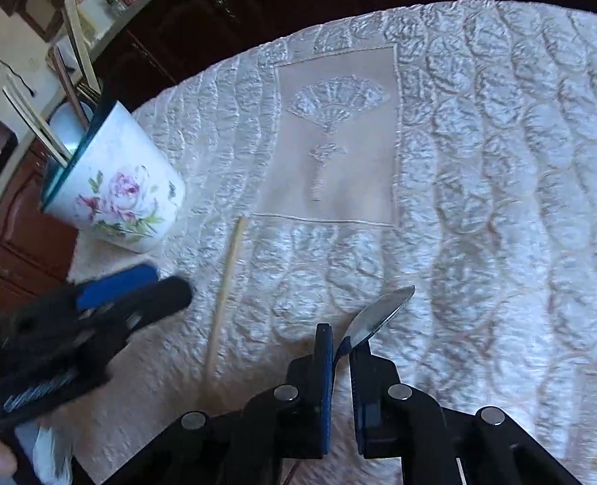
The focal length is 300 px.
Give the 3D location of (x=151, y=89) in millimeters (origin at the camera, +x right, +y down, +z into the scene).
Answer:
(-619, -628, 1004)

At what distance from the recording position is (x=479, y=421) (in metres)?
0.056

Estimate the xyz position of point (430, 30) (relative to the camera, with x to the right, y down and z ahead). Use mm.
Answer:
(82, -145, 149)

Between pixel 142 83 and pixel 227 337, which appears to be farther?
pixel 142 83

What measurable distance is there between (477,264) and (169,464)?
5.40 inches

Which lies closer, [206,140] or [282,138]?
[282,138]

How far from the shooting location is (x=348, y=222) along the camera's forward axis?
16.1 cm

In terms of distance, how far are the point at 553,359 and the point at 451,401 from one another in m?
0.047

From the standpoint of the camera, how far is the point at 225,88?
251 millimetres

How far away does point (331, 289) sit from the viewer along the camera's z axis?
14.9 centimetres

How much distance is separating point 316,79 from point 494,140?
134 millimetres

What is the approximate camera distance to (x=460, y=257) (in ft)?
0.402

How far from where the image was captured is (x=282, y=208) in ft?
0.624

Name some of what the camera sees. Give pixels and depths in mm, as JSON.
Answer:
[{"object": "chopstick", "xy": [223, 292], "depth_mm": 182}, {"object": "cup", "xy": [123, 186], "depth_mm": 207}, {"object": "metal spoon", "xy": [380, 312], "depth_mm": 127}, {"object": "white quilted cloth", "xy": [525, 157], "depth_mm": 121}]

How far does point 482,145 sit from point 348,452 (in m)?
0.170

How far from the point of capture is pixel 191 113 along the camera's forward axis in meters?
0.281

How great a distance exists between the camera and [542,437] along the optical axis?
6.7 centimetres

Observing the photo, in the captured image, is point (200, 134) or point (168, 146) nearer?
point (200, 134)
